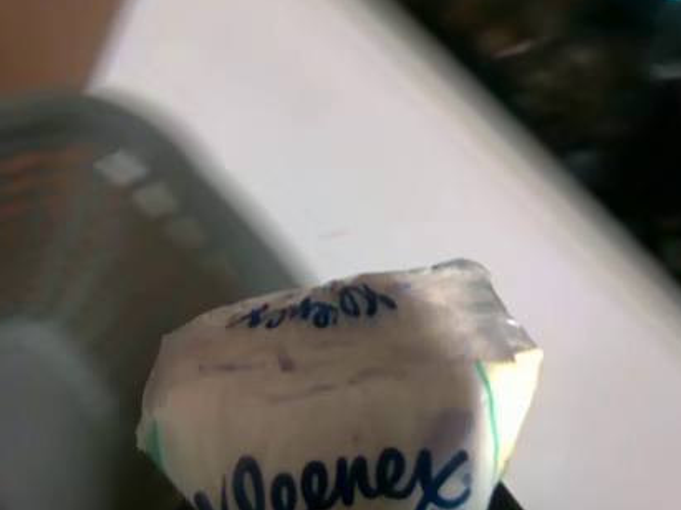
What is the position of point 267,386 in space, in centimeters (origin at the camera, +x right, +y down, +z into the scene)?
(-0.9, 1.6, 6.7)

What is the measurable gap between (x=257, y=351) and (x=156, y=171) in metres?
0.358

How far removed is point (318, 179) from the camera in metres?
0.602

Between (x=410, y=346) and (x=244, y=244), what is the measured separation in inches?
13.21

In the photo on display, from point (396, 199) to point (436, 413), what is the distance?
0.519m

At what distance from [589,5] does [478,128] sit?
0.139 metres

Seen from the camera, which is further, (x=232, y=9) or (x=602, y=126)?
(x=232, y=9)

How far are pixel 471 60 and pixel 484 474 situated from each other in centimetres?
52.1

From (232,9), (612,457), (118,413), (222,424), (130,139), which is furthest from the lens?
(612,457)

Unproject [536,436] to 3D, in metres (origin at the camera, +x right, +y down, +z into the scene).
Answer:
(0.229, 0.213, 0.630)

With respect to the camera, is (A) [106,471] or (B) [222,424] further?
(A) [106,471]

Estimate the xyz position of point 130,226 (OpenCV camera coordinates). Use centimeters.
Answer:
(-16.6, -2.3, 42.2)

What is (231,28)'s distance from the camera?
0.569 m

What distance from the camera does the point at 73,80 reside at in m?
0.624

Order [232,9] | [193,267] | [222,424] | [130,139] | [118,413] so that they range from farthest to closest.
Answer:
[232,9] → [118,413] → [193,267] → [130,139] → [222,424]

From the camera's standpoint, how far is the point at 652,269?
0.521 meters

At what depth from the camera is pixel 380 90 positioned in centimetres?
53.8

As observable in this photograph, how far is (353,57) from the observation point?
1.752ft

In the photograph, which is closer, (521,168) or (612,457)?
(521,168)

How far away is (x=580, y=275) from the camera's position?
53.6 centimetres

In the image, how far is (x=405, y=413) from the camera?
65 mm

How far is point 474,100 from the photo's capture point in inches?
20.24

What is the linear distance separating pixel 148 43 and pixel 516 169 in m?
0.433
